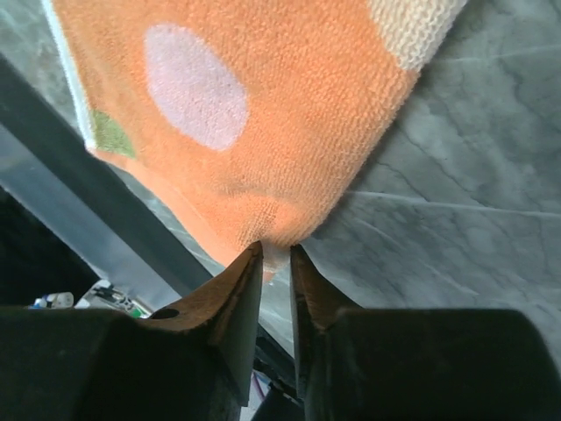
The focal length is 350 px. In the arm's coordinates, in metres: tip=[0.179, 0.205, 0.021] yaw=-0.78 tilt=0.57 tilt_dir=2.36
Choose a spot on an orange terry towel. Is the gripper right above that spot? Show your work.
Orange terry towel: at (246, 109)
Going straight down, the gripper lands at: (275, 251)
Error right in the image ≈ -0.012 m
Error up in the image ≈ 0.062 m
Image right, in the arm's axes = (cos(yaw), sin(yaw)) = (cos(-0.78), sin(-0.78)) = (0.711, -0.703)
Image up, in the arm's axes = (-sin(yaw), cos(yaw)) = (0.703, 0.711)
Move = error right × image right + error up × image up = -0.012 × (0.711, -0.703) + 0.062 × (0.703, 0.711) = (0.035, 0.053) m
New position = tip + move = (0.179, 0.205) + (0.035, 0.053) = (0.214, 0.258) m
Length of the move = √(0.035² + 0.053²) = 0.064 m
Lined up (within 0.02 m)? 0.064 ≥ 0.02, so no
